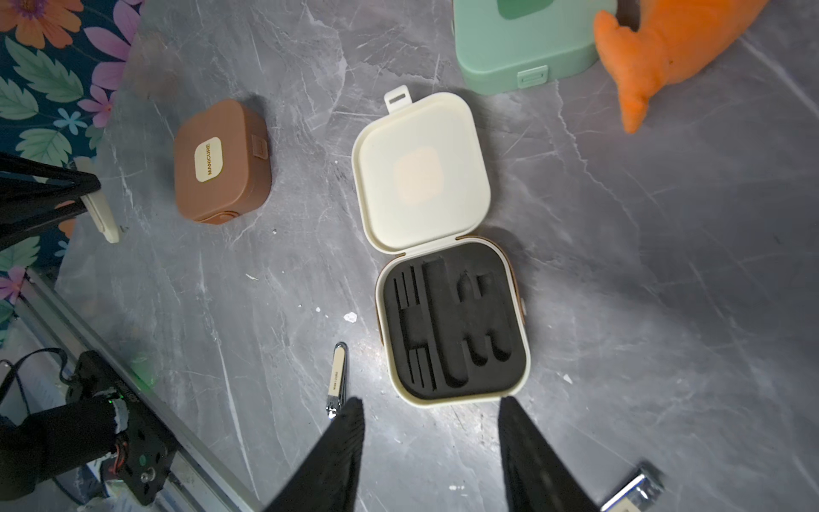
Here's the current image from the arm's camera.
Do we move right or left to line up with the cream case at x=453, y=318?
right

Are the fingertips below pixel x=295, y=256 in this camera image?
yes

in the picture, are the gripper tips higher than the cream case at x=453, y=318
no

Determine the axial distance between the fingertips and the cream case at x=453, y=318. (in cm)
11.3

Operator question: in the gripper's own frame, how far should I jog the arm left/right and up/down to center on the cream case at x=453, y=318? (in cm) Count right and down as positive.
(2.7, 5.3)

